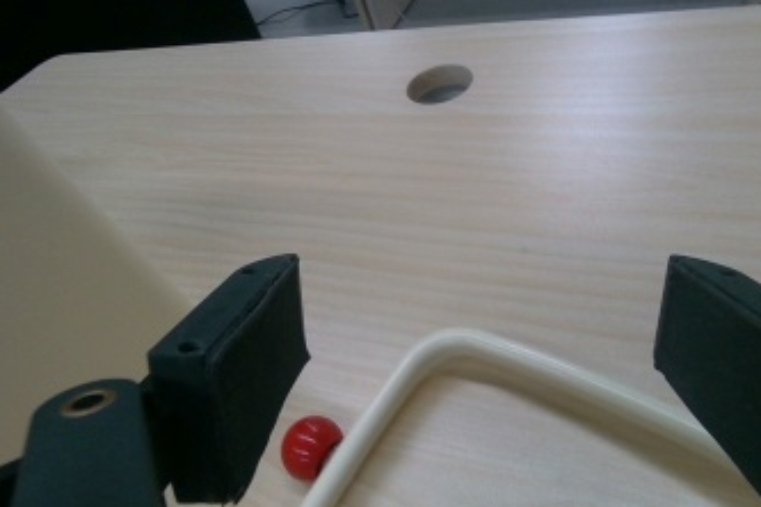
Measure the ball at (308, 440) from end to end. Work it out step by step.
Real size ≈ 2.4 cm
Edges: (288, 471), (324, 418)
Size in the image = √((324 - 288)² + (471 - 418)²) = 64 px
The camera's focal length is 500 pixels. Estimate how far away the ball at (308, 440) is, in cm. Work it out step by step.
Depth = focal length × real size / size in the image = 500 × 2.4 / 64 = 18.8 cm
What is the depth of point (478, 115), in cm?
33.2
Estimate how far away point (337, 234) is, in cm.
29.1
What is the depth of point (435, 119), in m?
0.340
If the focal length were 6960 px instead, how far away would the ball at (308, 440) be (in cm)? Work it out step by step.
Depth = focal length × real size / size in the image = 6960 × 2.4 / 64 = 261.0 cm
